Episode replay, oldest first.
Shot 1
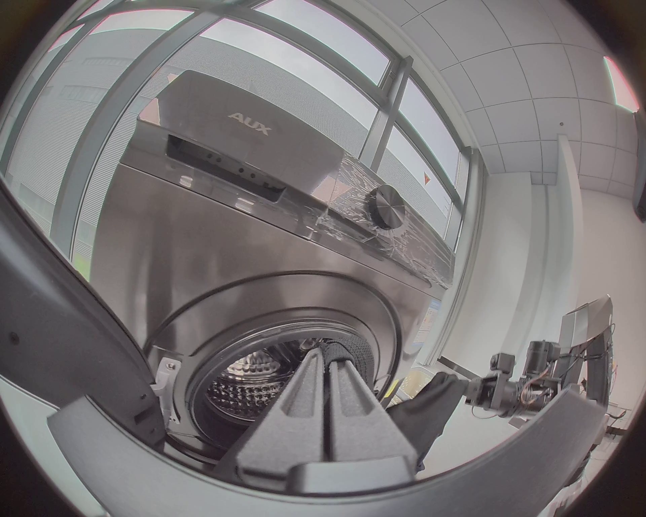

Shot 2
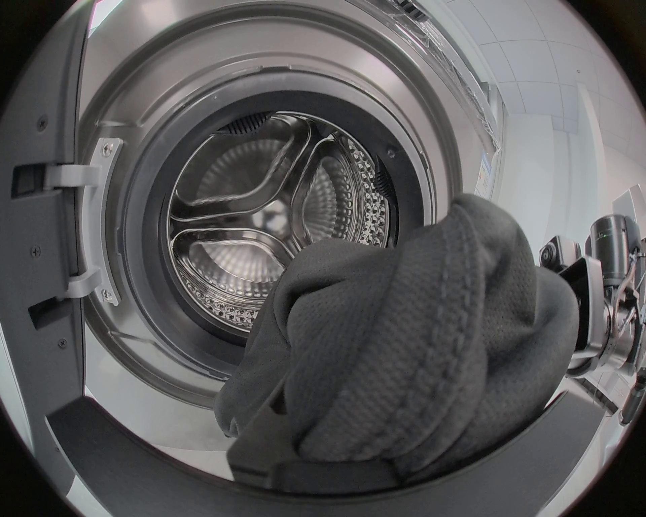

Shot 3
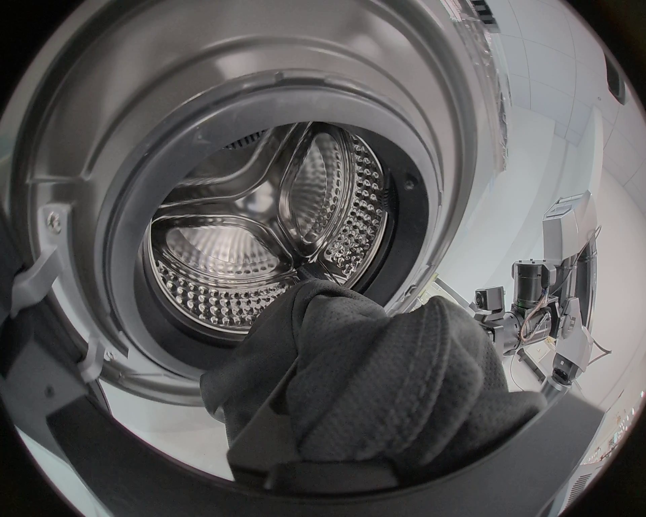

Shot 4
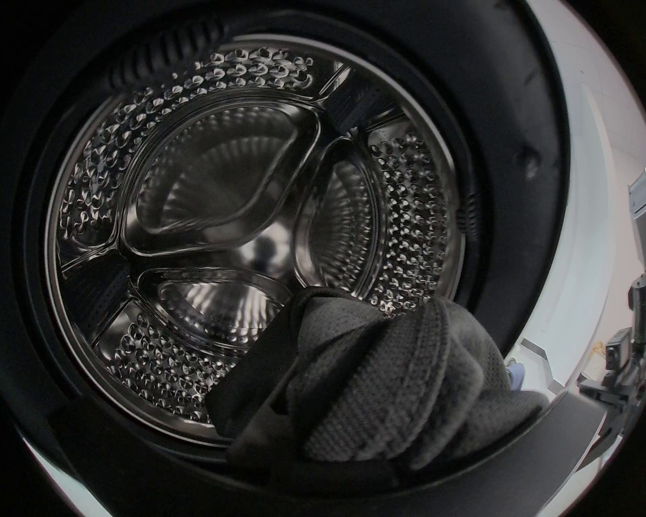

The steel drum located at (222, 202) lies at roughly 22.5 centimeters from the camera.
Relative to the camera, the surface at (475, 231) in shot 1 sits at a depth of 163.2 centimeters.
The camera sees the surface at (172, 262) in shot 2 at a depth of 16.1 centimeters.
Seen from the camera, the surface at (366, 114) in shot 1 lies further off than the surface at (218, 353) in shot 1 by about 88.7 centimeters.
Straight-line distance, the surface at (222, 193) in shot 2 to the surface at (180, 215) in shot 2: 10.8 centimeters.
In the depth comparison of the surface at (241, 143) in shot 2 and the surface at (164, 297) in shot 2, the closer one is the surface at (164, 297) in shot 2.
